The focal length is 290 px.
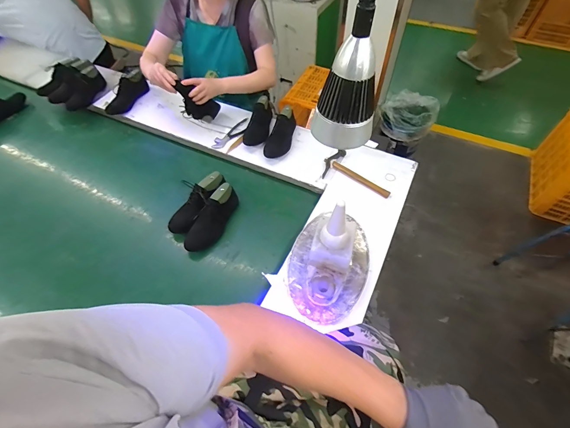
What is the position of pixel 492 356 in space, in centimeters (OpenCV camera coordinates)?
(94.5, 65.0, 134.4)

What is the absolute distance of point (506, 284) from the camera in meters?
1.600

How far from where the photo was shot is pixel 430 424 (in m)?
0.394

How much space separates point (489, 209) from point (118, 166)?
1.993m

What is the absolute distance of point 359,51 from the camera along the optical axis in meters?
0.196

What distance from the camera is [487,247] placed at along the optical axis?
5.495 ft

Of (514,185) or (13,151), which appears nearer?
(13,151)

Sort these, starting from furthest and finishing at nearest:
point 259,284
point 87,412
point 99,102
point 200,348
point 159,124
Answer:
point 99,102
point 159,124
point 259,284
point 200,348
point 87,412

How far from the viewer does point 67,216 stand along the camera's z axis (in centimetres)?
105.7

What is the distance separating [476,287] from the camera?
145.6 cm

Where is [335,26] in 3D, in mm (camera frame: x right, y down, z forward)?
(304, -1131, 1777)

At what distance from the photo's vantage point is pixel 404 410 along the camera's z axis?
1.325 feet

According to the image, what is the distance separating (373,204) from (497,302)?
99.9 centimetres

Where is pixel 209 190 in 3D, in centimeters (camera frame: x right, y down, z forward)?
(-24.3, -7.5, 95.0)

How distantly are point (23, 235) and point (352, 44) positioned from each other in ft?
4.252

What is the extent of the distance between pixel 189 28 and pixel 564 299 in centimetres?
216.7

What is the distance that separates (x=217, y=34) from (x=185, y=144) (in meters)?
0.447

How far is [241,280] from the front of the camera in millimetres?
861

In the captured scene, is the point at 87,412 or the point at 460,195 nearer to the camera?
the point at 87,412

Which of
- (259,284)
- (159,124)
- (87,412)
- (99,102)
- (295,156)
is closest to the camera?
(87,412)

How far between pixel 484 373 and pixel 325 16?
1964 millimetres

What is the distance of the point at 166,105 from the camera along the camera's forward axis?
1.246 m
